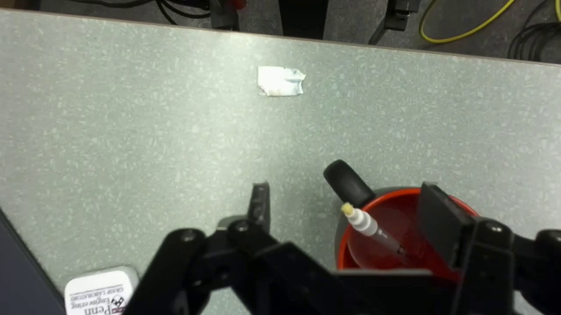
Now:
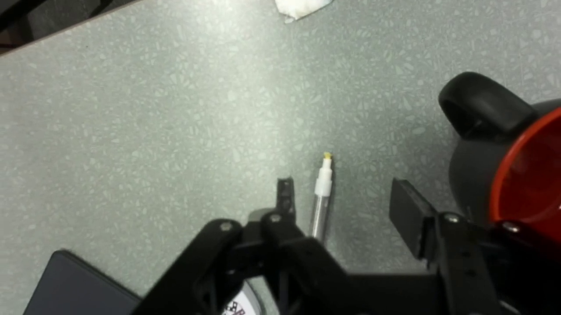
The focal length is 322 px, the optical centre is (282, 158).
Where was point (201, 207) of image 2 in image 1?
[130, 206]
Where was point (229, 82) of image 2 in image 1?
[197, 117]
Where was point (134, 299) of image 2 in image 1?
[33, 263]
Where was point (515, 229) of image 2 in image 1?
on the gripper
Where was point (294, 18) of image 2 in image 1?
[266, 94]
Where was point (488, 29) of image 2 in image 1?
[395, 163]
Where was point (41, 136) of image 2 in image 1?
[17, 90]
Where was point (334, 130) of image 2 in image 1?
hidden
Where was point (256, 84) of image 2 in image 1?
[218, 128]
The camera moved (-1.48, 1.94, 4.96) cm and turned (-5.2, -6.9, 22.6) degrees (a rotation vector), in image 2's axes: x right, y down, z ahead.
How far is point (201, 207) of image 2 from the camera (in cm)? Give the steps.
In image 1: (130, 206)
Lens distortion: small
Corrected for the turn = (130, 206) rotated by (5.2, 6.9, -22.6) degrees = (198, 220)
Disparity in y = 220 − 207 = 13 px
Pixels from centre = 220 − 158 = 62 px
Depth = (focal length × move down − pixels from centre × move ahead) ÷ disparity = (322 × 1.94 − 62 × 4.96) ÷ 13 = (624.68 − 307.52) ÷ 13 = 317.16 ÷ 13 = 24.4 cm
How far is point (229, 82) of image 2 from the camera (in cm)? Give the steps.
In image 1: (197, 117)
Lens distortion: small
Corrected for the turn = (197, 117) rotated by (5.2, 6.9, -22.6) degrees = (221, 117)
Disparity in y = 117 − 82 = 35 px
Pixels from centre = 117 − 158 = -41 px
Depth = (focal length × move down − pixels from centre × move ahead) ÷ disparity = (322 × 1.94 − (-41) × 4.96) ÷ 35 = (624.68 − (-203.36)) ÷ 35 = 828.04 ÷ 35 = 23.7 cm
